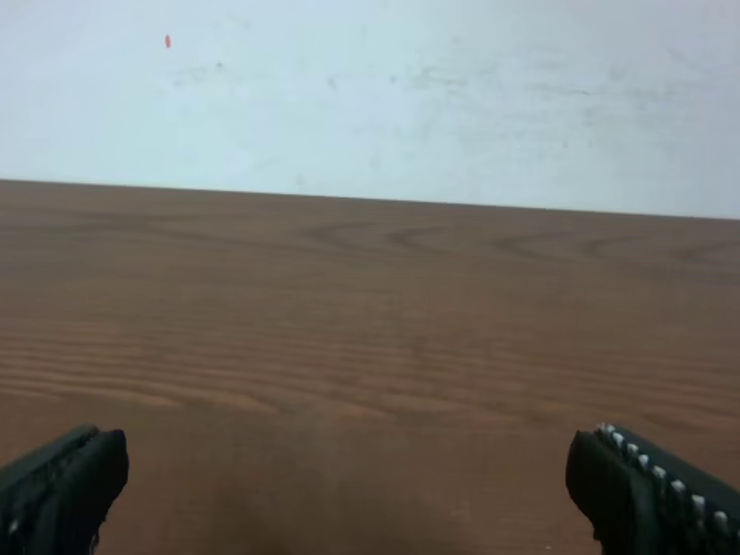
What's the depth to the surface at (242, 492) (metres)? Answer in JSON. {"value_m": 0.266}
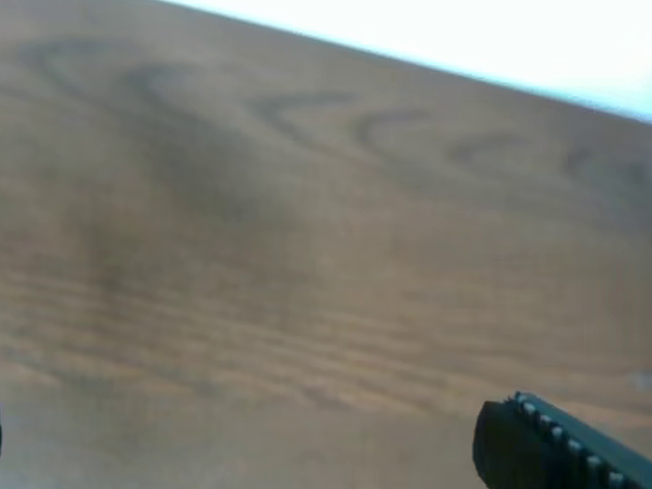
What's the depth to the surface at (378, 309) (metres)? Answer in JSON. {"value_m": 0.459}
